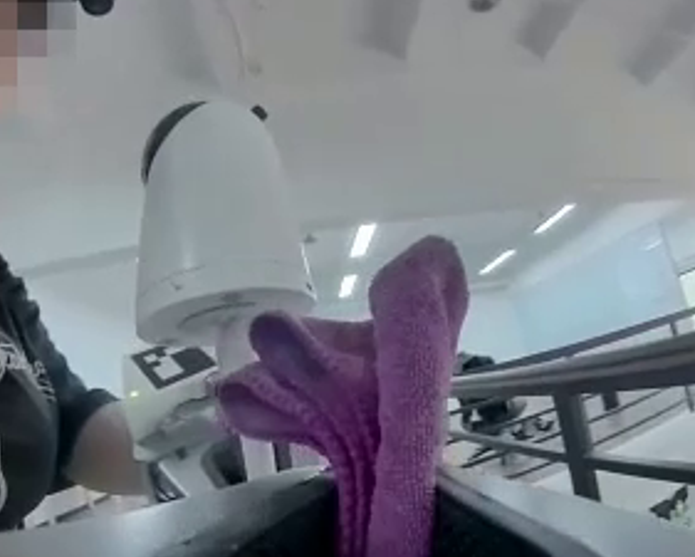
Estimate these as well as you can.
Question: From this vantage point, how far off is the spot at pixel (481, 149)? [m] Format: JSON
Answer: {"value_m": 3.00}

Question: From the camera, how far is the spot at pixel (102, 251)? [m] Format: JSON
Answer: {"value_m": 2.50}

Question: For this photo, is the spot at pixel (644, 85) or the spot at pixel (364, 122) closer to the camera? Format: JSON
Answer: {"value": "spot at pixel (364, 122)"}

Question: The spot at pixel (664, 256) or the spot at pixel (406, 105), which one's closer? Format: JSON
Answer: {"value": "spot at pixel (406, 105)"}

